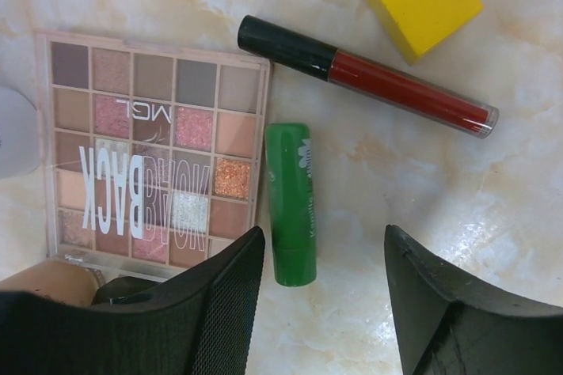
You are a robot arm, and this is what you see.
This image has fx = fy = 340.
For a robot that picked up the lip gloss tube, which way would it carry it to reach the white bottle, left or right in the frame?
Left.
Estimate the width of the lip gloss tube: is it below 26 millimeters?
Yes.
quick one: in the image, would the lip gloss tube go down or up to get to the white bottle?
Down.
